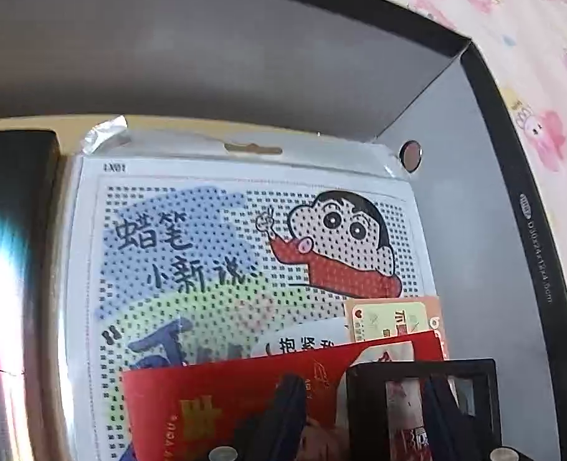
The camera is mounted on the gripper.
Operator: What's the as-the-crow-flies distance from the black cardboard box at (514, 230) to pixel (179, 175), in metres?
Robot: 0.145
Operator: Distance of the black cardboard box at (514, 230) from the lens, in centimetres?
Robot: 14.2
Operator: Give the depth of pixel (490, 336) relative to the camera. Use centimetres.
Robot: 14.8
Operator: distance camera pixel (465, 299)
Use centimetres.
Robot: 16.6
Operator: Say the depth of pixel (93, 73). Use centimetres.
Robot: 16.4
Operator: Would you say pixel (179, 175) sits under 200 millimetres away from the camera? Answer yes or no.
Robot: Yes.
